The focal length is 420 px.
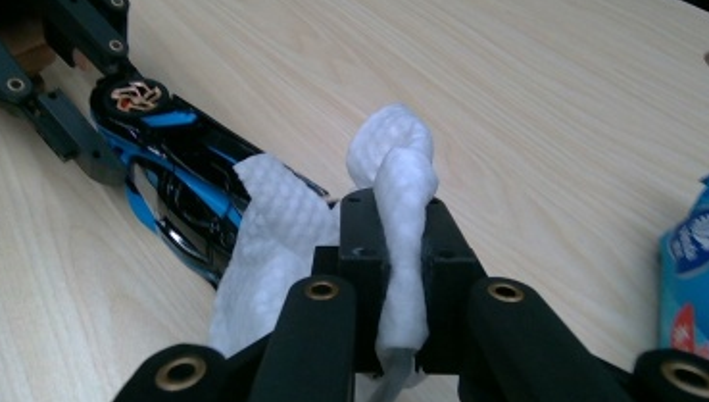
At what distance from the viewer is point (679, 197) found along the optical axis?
23.7cm

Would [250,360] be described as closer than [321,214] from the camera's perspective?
Yes

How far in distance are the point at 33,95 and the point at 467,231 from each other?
193mm

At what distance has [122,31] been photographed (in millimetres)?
186

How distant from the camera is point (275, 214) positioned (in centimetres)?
11.7

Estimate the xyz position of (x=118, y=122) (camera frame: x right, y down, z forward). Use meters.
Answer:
(-0.090, -0.030, 0.157)

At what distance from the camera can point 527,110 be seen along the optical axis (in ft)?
0.889

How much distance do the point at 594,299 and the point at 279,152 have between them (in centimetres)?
16.8

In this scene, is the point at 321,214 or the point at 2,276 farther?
the point at 2,276

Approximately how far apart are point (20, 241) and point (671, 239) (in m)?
0.286

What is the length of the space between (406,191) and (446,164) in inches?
5.74

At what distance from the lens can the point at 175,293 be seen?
0.171m

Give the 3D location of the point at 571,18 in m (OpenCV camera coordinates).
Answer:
(0.187, -0.158, 0.358)

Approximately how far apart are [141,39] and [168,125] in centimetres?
15.7

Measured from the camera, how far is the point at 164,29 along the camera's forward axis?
0.284 meters

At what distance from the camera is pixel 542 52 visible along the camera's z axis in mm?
317

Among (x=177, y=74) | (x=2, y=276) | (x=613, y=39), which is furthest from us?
(x=613, y=39)

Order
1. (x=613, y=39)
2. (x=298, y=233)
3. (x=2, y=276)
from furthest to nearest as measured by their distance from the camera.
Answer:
(x=613, y=39) > (x=2, y=276) > (x=298, y=233)

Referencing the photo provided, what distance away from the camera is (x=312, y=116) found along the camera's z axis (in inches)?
9.67

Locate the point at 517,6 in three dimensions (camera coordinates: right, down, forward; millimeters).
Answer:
(142, -169, 361)

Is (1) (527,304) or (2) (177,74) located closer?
(1) (527,304)

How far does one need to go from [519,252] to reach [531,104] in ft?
0.395

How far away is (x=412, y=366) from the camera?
0.249 ft
